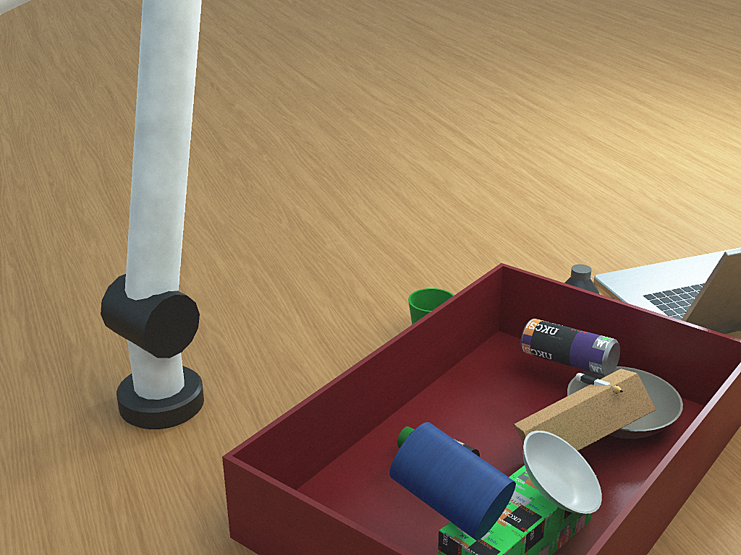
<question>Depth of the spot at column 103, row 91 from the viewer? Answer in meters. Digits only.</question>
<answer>2.71</answer>
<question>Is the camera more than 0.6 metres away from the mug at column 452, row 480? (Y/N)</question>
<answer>Y</answer>
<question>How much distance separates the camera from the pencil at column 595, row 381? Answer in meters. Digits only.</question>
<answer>1.24</answer>
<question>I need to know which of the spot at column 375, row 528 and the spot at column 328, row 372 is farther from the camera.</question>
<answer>spot at column 328, row 372</answer>
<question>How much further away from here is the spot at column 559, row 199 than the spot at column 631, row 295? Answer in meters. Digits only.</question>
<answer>0.39</answer>
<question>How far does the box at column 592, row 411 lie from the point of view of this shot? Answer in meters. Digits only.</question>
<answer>1.19</answer>
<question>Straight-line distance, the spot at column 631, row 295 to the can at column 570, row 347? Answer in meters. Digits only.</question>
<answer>0.32</answer>
